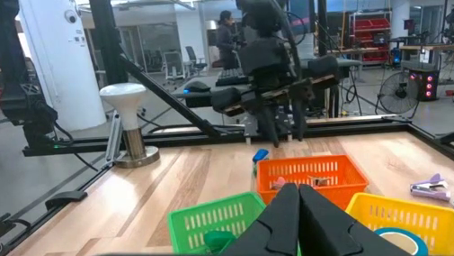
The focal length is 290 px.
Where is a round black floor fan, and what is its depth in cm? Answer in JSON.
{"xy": [398, 96], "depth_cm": 340.0}
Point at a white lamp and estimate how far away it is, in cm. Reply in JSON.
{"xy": [122, 95], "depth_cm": 59.6}
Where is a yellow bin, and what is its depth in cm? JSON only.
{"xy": [432, 221], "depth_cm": 32.8}
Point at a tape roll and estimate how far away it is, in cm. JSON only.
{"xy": [400, 237], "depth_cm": 33.1}
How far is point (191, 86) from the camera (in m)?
1.185
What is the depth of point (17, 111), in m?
0.687
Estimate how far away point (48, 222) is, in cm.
45.3
